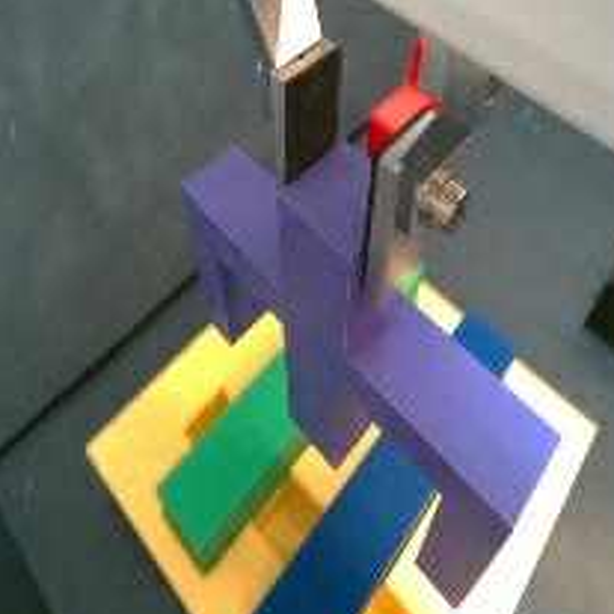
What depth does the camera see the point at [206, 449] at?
0.254m
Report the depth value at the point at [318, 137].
0.155m
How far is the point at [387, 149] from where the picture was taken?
0.124m
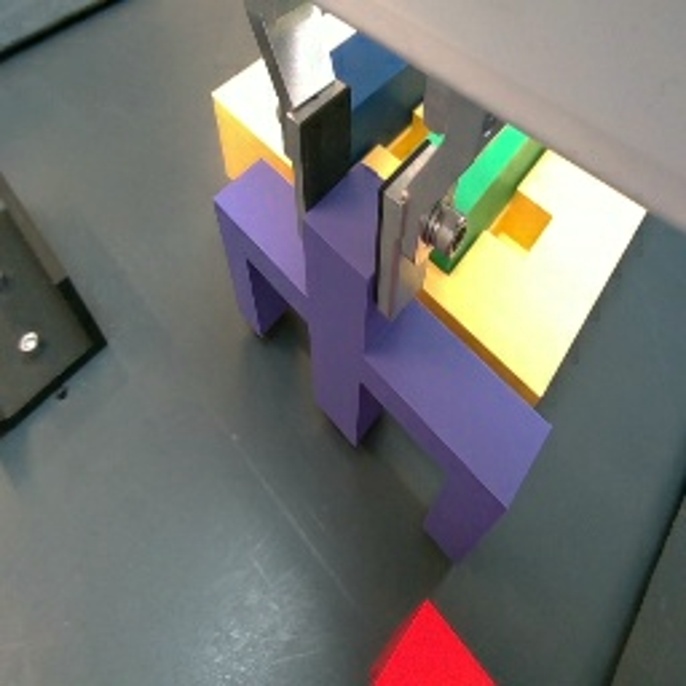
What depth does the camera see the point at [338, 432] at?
0.228m
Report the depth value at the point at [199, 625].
0.189m
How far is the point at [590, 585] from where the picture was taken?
0.199m
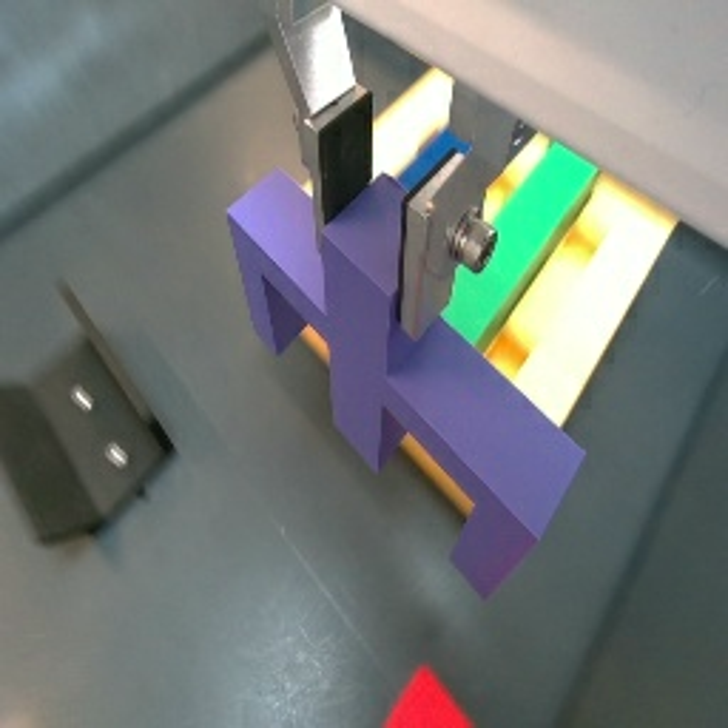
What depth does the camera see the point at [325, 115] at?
0.133m
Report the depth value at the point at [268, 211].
0.197m
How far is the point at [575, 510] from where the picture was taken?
0.308m
